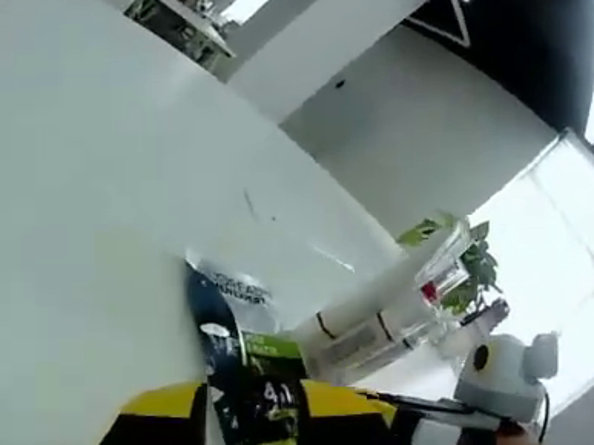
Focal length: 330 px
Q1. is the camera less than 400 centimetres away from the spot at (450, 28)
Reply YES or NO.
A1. YES

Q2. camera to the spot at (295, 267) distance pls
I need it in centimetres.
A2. It's roughly 40.5 centimetres from the lens.

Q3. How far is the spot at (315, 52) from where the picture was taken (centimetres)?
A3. Estimated at 248.8 centimetres.

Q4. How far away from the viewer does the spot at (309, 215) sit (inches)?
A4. It's 24.2 inches away.

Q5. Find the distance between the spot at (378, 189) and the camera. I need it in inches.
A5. Roughly 113.6 inches.

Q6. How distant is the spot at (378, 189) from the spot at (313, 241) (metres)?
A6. It comes to 2.478 metres.

